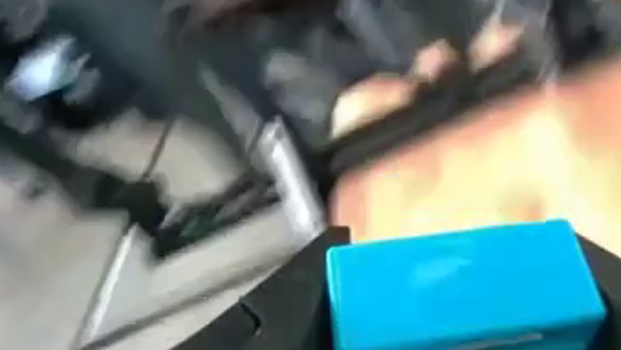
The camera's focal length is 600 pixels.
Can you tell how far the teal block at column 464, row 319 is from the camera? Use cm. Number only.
7.3
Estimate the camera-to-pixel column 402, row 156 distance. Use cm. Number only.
72.5
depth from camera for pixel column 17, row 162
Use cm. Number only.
77.9
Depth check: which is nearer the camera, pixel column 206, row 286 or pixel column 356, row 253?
pixel column 356, row 253
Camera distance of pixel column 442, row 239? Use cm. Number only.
8.0
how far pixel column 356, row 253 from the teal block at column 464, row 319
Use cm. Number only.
1.7
